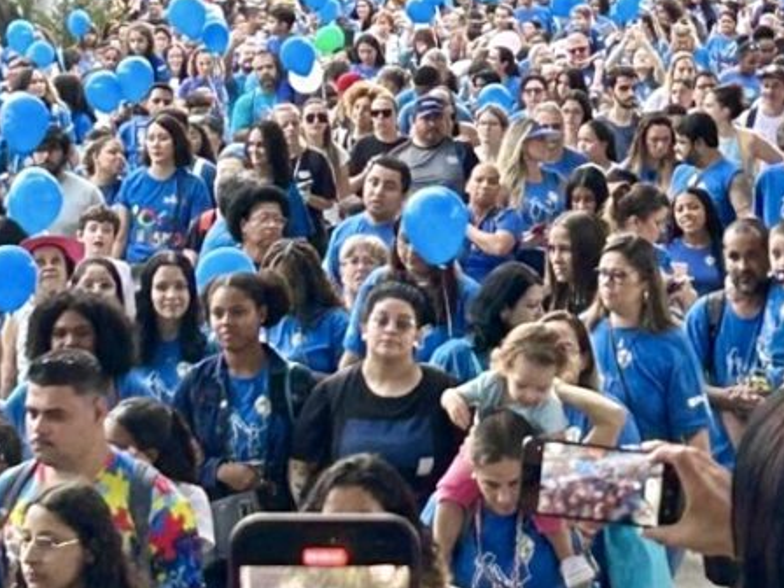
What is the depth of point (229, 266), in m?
11.180
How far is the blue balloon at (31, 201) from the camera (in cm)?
1325.8
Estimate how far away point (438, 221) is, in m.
11.688
